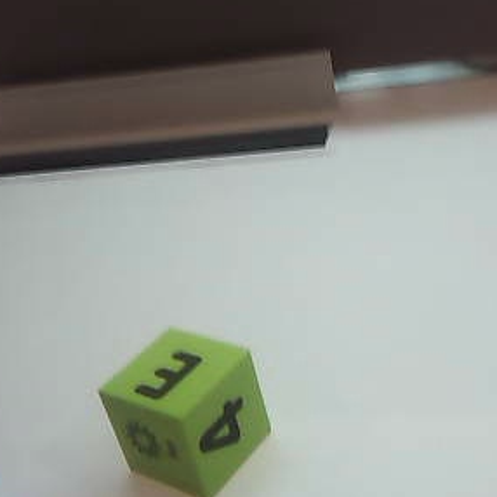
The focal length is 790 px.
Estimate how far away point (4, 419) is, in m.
0.432
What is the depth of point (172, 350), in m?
0.375
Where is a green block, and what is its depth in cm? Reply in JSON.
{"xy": [186, 409], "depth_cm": 33.7}
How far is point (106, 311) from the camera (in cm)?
51.1
